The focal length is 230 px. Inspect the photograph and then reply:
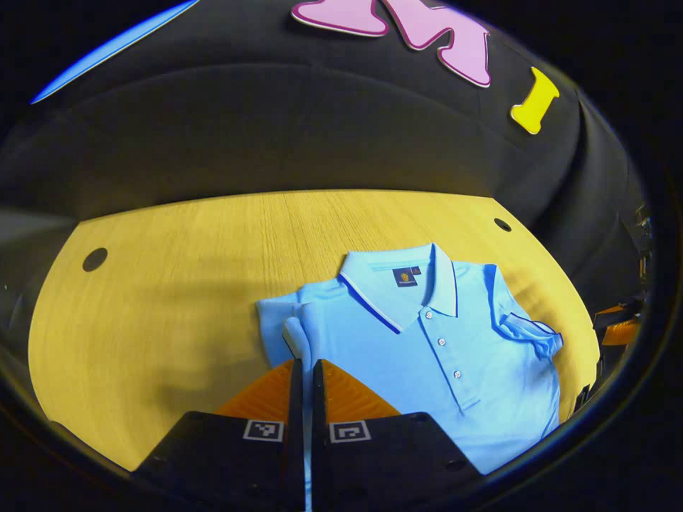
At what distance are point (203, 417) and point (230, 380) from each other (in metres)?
0.12

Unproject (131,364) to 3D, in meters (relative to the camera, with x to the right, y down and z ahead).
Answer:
(-0.200, 0.122, 0.124)

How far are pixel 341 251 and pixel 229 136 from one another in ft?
0.73

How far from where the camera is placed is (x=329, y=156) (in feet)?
1.00

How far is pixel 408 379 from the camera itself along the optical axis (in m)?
0.17

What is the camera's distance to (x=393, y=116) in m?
0.26

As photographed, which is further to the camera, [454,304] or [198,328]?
[454,304]

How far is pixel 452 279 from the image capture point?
0.938 ft

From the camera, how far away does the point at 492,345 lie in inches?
8.40

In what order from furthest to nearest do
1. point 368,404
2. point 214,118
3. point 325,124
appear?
point 325,124, point 214,118, point 368,404

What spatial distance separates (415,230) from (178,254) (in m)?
0.35

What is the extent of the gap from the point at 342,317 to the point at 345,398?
126 mm

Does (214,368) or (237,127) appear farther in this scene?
(237,127)

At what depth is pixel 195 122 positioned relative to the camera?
18.3 cm

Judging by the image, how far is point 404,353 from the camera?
19.6 cm

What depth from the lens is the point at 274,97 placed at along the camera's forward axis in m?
0.19

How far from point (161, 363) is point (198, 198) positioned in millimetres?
285

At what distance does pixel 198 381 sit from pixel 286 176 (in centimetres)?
32.0

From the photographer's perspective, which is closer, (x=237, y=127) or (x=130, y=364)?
(x=130, y=364)

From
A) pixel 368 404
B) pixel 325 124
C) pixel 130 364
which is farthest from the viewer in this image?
pixel 325 124

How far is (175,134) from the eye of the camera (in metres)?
0.18

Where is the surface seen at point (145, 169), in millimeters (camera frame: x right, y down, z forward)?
(-262, -141, 204)

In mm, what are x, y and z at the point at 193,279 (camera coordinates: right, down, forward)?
(-166, 30, 216)
